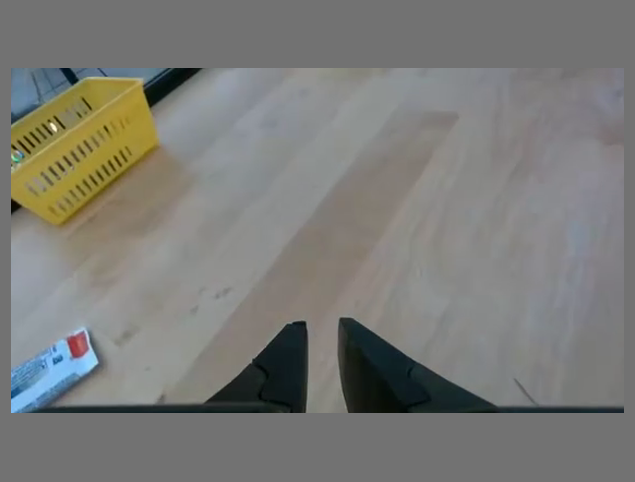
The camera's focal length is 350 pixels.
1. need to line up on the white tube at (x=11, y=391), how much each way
Left: 16.2 centimetres, down: 7.4 centimetres
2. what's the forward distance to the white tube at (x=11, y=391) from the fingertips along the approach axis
6.1 centimetres
